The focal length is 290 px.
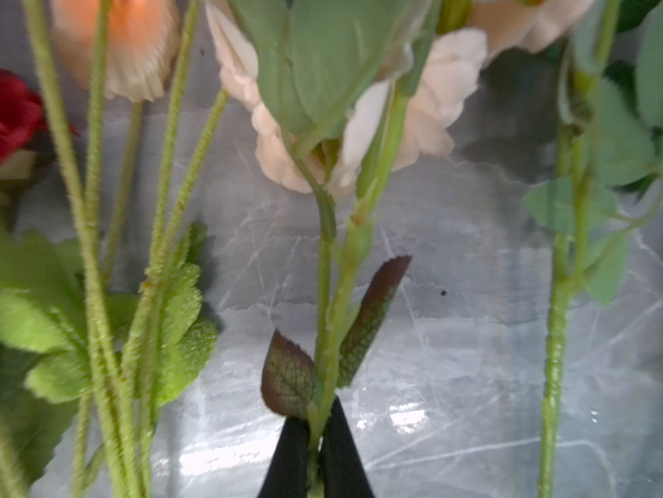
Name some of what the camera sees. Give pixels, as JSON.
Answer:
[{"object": "pink flower stem", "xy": [336, 313]}]

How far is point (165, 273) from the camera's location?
0.358ft

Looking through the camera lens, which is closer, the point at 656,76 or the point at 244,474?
the point at 656,76

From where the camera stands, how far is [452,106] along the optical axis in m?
0.077

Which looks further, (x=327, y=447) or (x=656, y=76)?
(x=656, y=76)

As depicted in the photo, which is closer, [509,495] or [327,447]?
[327,447]

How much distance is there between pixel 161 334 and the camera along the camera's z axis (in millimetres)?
110

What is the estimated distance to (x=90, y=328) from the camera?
0.095 m

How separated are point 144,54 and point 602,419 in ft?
0.789

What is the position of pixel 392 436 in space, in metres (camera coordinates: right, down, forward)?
(0.027, 0.078, 0.134)

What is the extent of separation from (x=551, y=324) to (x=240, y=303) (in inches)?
5.30

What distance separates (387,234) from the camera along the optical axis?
0.127 meters

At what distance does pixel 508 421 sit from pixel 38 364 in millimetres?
182

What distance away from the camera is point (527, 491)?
14.1 centimetres

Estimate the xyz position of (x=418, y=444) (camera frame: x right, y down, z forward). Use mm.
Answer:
(38, 81, 136)

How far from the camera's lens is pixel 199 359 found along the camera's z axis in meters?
0.116

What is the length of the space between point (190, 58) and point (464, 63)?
4.07 inches

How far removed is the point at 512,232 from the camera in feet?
0.432
